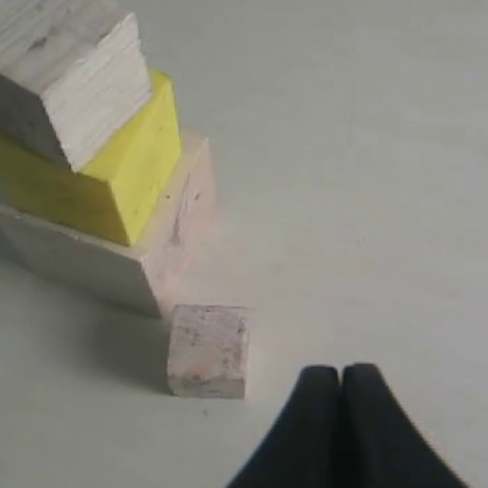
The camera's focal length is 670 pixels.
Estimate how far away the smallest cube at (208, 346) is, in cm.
36.8
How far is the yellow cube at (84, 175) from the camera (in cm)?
31.1
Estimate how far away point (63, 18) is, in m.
0.249
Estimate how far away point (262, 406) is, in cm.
37.1
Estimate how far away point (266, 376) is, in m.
0.379
